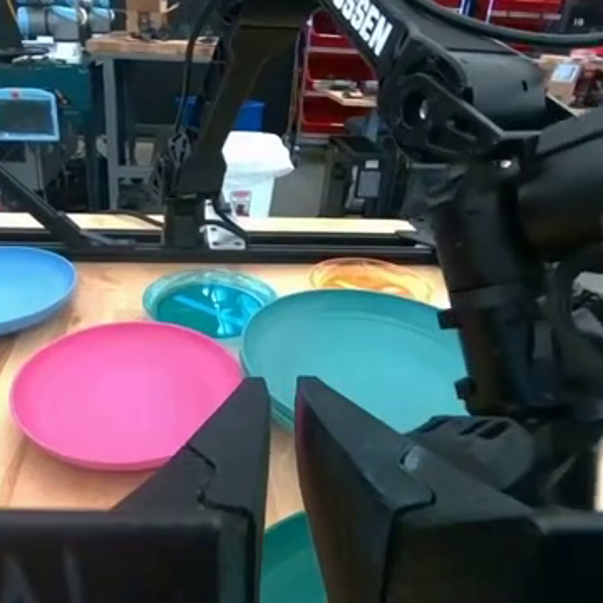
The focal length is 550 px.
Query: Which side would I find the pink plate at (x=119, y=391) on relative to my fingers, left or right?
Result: Easy: left.
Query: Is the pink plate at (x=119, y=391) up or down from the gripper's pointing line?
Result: Shift down.
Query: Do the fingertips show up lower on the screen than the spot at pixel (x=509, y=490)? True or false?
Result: False.
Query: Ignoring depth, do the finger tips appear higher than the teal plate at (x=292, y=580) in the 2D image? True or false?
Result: True.
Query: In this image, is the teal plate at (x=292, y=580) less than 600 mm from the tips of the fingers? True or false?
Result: True.
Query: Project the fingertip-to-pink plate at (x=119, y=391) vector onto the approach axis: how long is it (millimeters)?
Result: Something like 324 mm.
